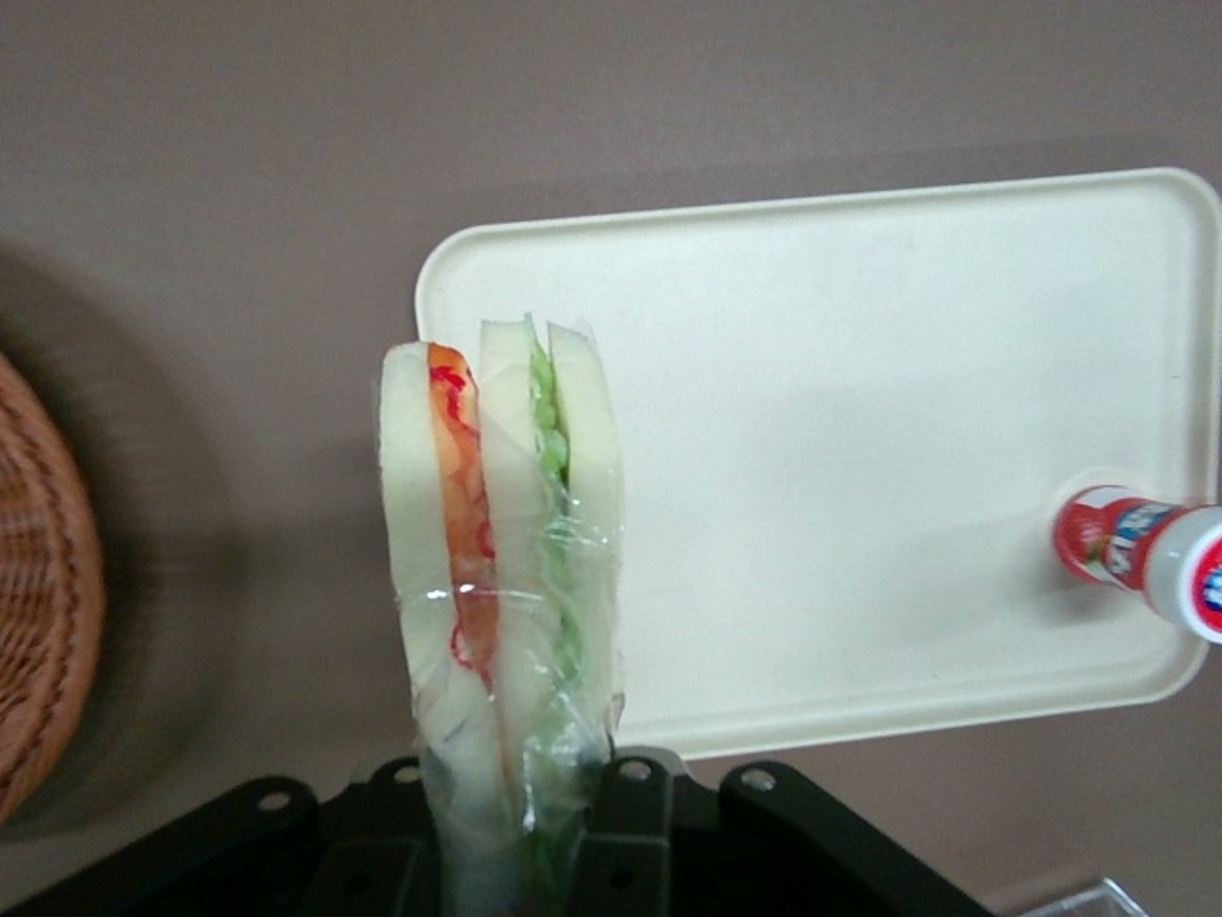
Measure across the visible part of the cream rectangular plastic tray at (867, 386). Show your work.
Real size ≈ 26.9 cm
Opposite edges: (812, 200), (859, 737)
Size in the image = √((859 - 812)² + (737 - 200)²) = 539 px
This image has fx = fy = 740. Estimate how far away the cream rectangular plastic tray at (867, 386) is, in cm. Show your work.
Depth = focal length × real size / size in the image = 740 × 26.9 / 539 = 36.9 cm
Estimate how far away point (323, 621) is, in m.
0.363
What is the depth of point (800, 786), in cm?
11.0
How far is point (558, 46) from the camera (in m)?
0.329
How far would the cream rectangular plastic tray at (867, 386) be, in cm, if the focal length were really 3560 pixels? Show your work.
Depth = focal length × real size / size in the image = 3560 × 26.9 / 539 = 177.7 cm
